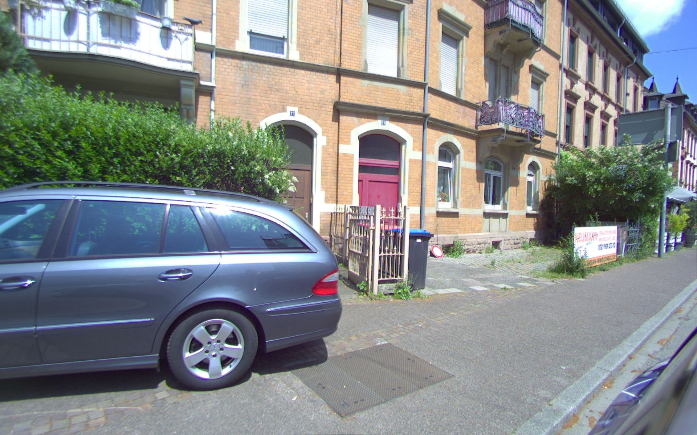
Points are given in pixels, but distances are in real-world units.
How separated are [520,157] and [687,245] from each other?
10.6 meters

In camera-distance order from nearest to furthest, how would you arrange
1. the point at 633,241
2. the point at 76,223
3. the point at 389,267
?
1. the point at 76,223
2. the point at 389,267
3. the point at 633,241

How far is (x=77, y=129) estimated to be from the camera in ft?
13.1

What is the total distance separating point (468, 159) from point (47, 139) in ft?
35.5

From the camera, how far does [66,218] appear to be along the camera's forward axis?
101 inches

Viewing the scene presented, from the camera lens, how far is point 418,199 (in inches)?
400

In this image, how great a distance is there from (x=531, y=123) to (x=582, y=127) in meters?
8.25

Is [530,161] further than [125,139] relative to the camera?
Yes

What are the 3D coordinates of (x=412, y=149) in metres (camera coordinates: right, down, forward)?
(1.92, -1.71, 10.04)

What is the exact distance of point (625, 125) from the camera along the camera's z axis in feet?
45.4

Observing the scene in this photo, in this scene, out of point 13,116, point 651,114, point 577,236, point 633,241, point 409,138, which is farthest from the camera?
point 651,114

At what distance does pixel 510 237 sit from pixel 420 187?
5.58m

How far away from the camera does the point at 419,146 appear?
10108mm

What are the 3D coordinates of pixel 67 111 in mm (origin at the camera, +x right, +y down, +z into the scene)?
(-3115, -1110, 4058)

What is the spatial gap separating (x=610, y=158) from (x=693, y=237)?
30.8ft

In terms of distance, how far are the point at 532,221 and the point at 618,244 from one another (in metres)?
4.33

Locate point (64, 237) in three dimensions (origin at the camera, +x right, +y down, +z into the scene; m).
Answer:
(-1.89, 0.16, 2.44)

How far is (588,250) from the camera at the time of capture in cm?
854

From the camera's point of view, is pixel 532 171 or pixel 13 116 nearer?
pixel 13 116

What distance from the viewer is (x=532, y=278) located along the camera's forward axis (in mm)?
7663

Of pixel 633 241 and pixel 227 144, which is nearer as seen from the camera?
pixel 227 144

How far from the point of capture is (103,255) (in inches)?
99.8

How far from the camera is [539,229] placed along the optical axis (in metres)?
15.3
